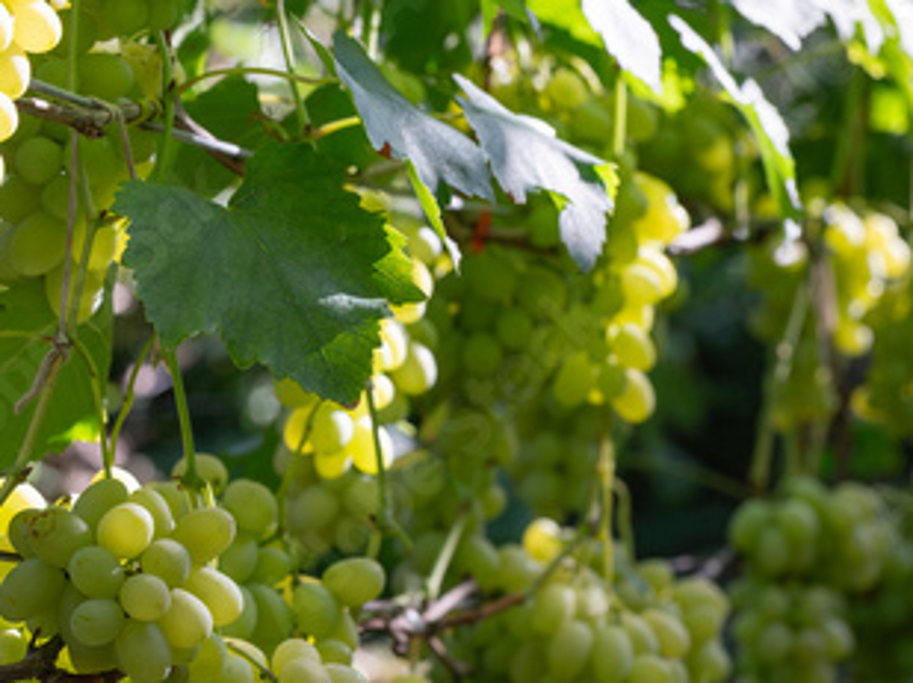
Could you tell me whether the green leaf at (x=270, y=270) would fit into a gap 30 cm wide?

Yes.

